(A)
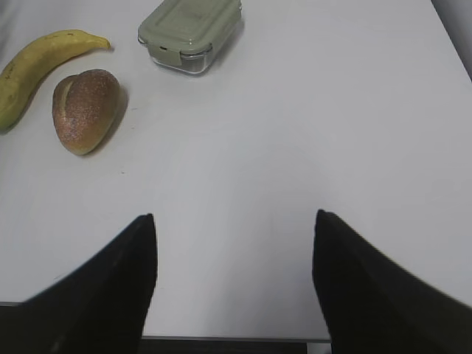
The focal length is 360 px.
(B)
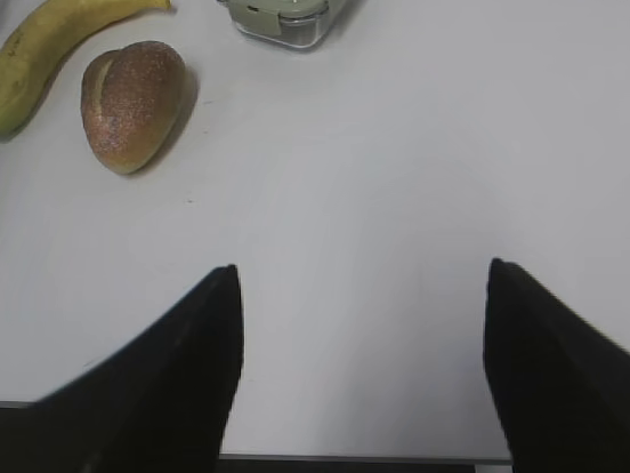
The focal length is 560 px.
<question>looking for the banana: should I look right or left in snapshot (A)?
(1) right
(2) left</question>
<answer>(2)</answer>
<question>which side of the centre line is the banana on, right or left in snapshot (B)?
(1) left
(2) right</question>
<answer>(1)</answer>
